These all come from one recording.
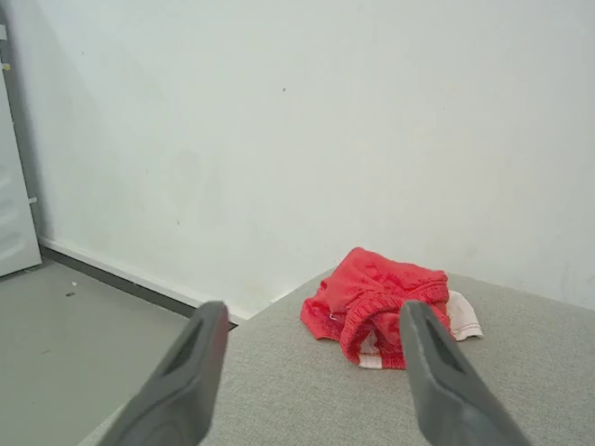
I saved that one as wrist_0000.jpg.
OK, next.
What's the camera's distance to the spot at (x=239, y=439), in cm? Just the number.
31.3
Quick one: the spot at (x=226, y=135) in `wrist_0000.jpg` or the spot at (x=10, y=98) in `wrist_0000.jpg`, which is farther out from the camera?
spot at (x=10, y=98) in `wrist_0000.jpg`
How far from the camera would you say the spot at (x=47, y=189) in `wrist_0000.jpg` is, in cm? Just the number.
139.9
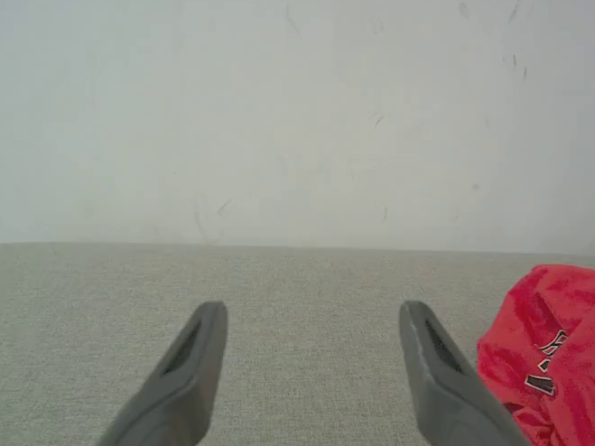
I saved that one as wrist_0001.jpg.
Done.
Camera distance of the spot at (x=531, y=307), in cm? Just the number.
27.7
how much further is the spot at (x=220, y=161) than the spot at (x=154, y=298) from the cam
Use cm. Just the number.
22.9
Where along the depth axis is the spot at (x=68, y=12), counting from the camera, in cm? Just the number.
52.4
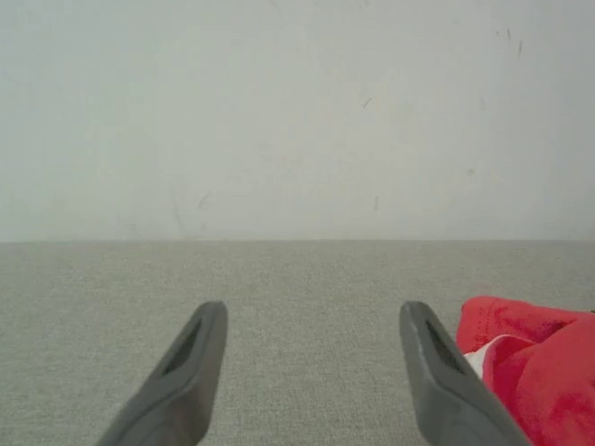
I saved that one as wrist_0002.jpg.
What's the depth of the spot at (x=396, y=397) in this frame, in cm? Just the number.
24.6
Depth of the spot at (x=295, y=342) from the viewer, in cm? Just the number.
28.9
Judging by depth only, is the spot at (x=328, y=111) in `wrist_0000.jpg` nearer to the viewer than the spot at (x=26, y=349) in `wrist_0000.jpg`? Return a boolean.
true
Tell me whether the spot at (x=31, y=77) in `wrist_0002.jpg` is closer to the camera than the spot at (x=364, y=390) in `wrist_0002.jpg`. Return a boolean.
false
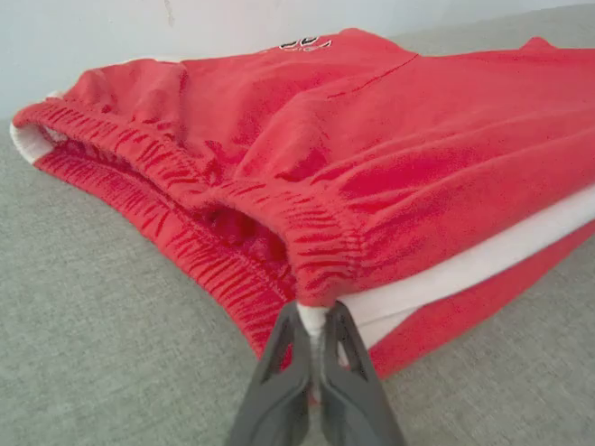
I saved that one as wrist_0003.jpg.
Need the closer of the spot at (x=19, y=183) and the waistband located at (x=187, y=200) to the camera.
waistband located at (x=187, y=200)
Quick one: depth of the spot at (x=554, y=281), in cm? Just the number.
16.5
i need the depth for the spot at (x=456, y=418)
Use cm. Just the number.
12.7
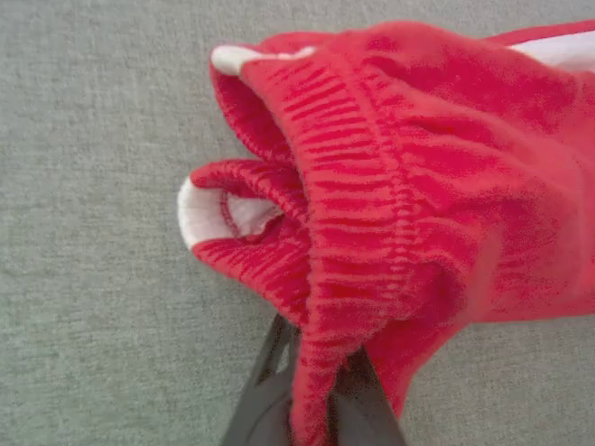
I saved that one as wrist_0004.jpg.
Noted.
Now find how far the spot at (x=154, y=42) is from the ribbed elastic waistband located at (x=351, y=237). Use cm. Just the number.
11.0
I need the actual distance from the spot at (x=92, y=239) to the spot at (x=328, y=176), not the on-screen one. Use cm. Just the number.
7.6
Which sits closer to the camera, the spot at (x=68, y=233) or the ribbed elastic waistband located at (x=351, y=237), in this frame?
ribbed elastic waistband located at (x=351, y=237)
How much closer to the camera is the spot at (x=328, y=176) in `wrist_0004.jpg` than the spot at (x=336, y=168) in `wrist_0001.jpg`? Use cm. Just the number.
52.6
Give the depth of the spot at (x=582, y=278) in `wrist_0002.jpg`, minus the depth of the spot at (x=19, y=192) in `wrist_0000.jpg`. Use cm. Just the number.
-94.9
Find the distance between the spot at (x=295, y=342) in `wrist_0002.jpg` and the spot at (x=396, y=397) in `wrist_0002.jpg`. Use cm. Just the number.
7.5
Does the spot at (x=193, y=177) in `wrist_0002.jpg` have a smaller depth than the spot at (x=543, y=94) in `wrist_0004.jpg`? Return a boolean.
false
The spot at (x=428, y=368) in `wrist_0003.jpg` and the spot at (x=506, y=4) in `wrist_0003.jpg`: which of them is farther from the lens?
spot at (x=506, y=4) in `wrist_0003.jpg`
